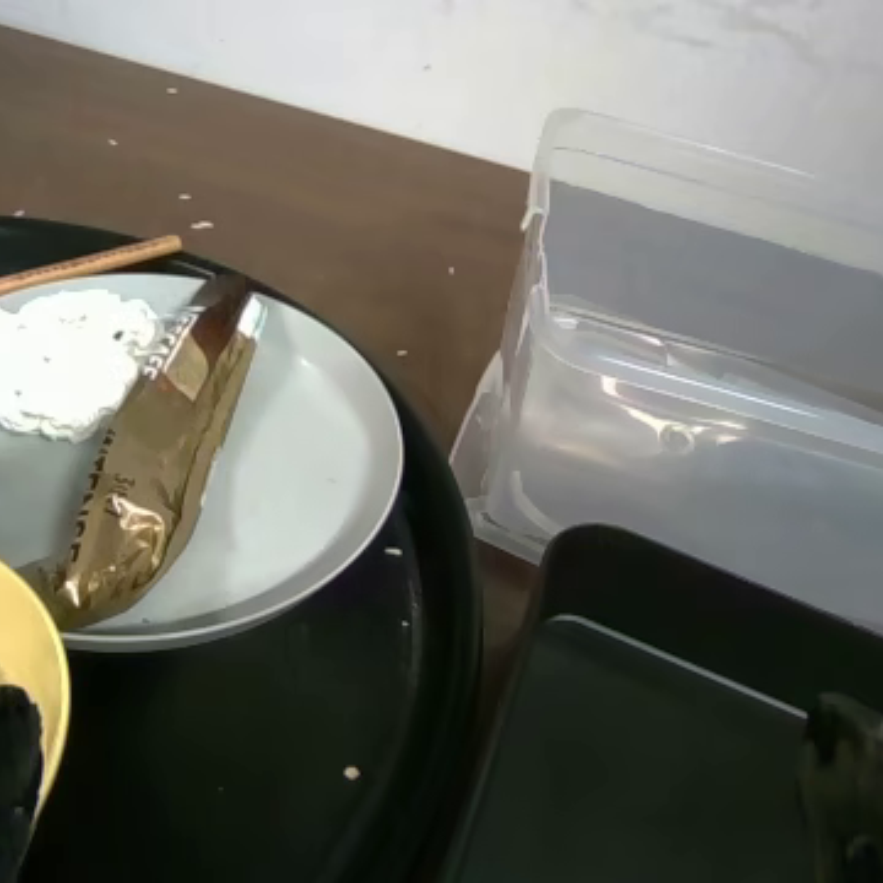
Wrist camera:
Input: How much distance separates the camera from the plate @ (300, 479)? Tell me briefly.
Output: The plate @ (300, 479) sits about 31 cm away.
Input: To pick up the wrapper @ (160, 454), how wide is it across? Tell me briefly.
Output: Just about 4 cm.
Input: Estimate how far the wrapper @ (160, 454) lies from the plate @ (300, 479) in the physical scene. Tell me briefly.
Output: Best guess: 6 cm.
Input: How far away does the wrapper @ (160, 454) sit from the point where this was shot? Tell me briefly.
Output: Close to 27 cm.
